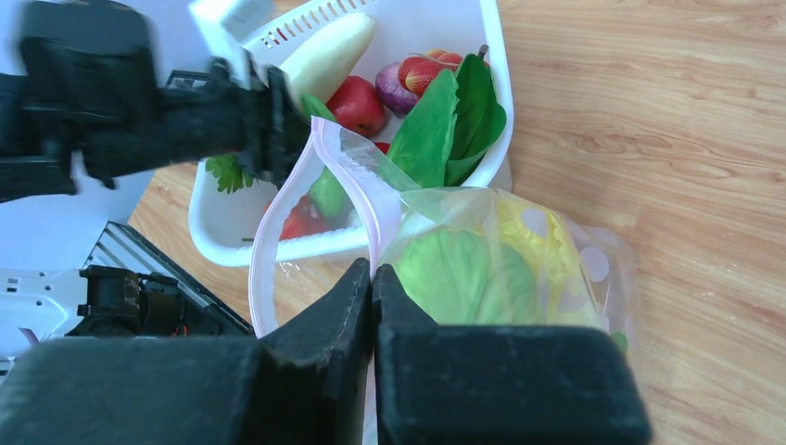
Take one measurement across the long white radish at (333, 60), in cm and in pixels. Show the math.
Actual size ≈ 5.6 cm
Opposite edges: (310, 37), (348, 75)
Size in pixels = √((348 - 310)² + (75 - 37)²) = 54 px
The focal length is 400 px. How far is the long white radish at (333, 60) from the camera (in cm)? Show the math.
Distance = focal length · actual size / size in pixels = 400 · 5.6 / 54 = 41.5 cm
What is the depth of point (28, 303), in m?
0.411
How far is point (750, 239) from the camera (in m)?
0.324
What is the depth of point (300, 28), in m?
0.455
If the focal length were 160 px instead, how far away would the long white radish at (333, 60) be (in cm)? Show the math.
Distance = focal length · actual size / size in pixels = 160 · 5.6 / 54 = 16.6 cm
